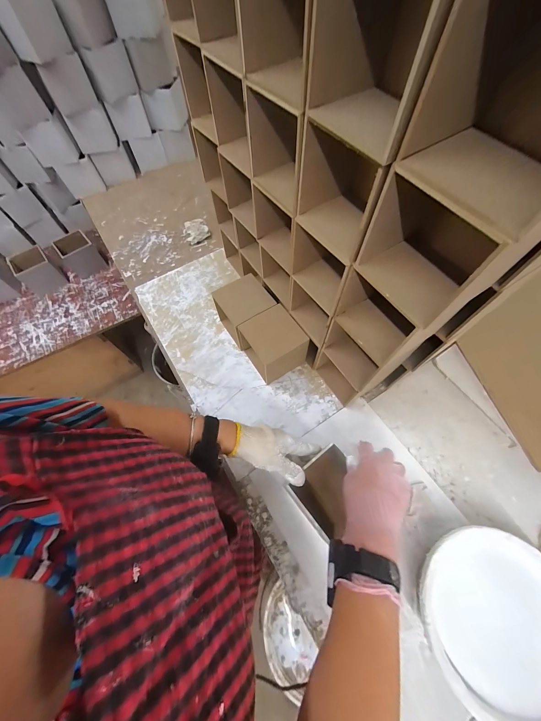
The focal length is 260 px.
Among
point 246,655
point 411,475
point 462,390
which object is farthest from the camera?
point 462,390

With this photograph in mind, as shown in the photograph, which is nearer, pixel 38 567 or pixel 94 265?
pixel 38 567

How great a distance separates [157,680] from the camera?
14.6 centimetres

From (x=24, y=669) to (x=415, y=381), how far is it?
2.236 ft

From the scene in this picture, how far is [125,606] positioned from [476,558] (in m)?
0.488

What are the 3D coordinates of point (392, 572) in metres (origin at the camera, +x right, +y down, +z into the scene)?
(0.130, 0.225, 0.274)

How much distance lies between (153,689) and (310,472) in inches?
14.72

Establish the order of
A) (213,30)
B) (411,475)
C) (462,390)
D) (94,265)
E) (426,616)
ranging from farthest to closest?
(94,265) → (462,390) → (411,475) → (426,616) → (213,30)

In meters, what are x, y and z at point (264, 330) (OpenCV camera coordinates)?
(-0.012, -0.064, 0.548)

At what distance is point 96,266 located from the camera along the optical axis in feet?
3.658

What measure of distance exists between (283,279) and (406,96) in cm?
42.7

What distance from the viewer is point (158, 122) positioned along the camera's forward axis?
91.8cm

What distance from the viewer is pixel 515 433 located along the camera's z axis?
1.786 feet

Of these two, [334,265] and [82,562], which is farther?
[334,265]

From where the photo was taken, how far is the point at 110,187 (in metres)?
0.982

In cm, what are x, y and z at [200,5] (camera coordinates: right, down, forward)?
(-7.8, -39.6, 28.8)

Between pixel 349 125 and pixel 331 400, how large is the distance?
464 mm

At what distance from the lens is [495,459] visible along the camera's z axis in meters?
0.528

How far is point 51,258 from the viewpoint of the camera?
3.596 ft

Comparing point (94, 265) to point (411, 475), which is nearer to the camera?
point (411, 475)

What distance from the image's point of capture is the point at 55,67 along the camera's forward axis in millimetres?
670

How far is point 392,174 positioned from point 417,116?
0.038 meters

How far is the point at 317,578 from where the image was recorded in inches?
17.53
